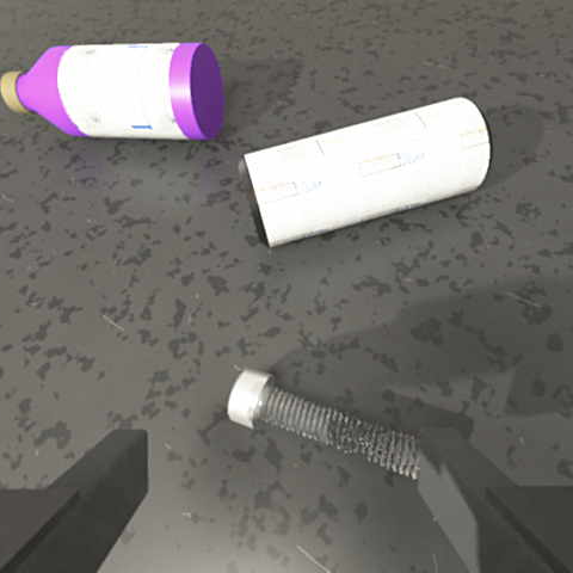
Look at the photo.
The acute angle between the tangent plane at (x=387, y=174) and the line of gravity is 36 deg.
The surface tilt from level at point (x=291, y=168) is 19 deg.
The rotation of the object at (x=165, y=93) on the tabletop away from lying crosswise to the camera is 11 deg.
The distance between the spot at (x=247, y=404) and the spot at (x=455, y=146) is 16.5cm.
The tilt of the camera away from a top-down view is 33 deg.
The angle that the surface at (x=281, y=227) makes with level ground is 82 deg.
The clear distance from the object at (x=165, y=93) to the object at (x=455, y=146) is 6.4cm.
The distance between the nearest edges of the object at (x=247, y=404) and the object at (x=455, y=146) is 7.0cm.
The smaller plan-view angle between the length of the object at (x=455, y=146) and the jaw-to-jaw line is 14 deg.
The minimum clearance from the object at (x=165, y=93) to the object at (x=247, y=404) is 17.8cm.
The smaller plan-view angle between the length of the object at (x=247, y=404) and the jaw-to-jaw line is 22 deg.
